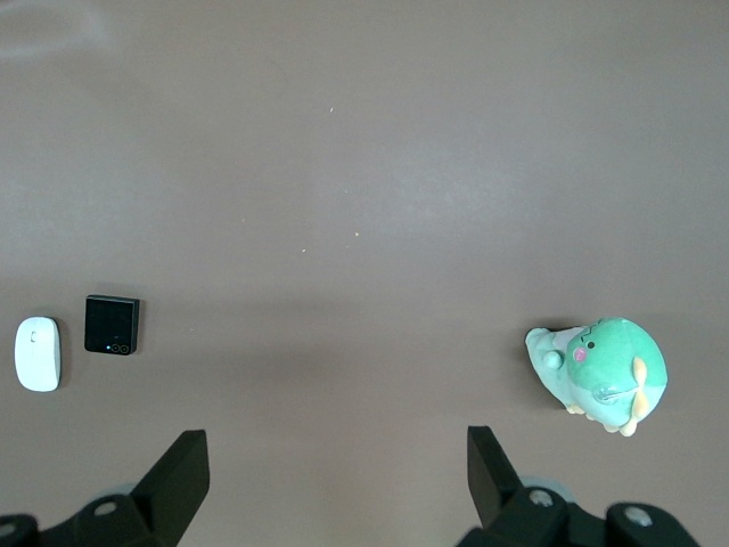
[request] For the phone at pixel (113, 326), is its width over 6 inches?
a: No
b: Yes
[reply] a: No
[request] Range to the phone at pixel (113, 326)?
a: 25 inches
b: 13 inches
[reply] a: 25 inches
